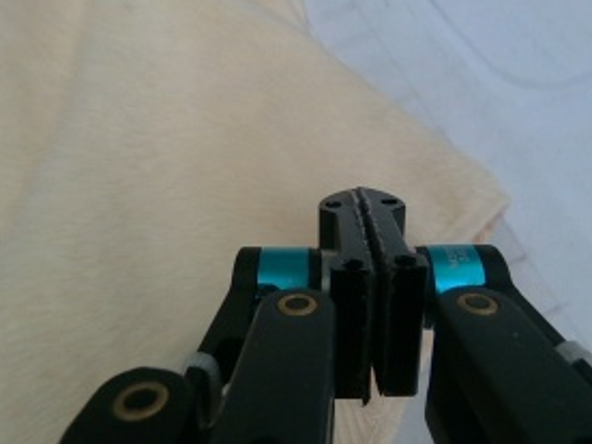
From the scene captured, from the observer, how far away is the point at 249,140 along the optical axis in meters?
0.20

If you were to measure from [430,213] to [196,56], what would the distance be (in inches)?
5.27

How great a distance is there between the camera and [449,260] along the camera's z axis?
0.285 feet

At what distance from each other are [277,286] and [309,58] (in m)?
0.15

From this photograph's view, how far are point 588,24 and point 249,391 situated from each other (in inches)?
8.87

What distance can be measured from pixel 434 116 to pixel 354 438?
0.13 m

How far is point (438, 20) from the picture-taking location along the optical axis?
212 millimetres

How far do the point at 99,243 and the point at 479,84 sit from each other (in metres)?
0.17

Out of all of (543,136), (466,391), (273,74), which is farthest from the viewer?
(273,74)

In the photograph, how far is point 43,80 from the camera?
0.23m

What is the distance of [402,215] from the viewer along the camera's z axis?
117 mm

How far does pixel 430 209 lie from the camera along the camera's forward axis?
17.6 centimetres

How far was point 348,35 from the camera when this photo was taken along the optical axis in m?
0.21

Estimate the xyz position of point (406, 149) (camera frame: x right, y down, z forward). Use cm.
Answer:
(4.5, -3.0, 18.7)

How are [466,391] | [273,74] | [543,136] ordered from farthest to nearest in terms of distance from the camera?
[273,74] → [543,136] → [466,391]

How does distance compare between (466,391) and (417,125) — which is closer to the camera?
(466,391)

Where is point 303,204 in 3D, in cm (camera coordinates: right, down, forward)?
(0.3, -0.7, 18.5)

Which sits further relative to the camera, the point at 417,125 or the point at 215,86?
the point at 215,86

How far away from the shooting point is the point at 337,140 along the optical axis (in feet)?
0.63

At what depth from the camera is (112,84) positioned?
0.728ft

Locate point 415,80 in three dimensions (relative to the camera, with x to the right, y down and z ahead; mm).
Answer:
(52, -62, 200)

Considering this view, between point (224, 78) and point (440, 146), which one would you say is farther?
point (224, 78)

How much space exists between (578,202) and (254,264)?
0.14m
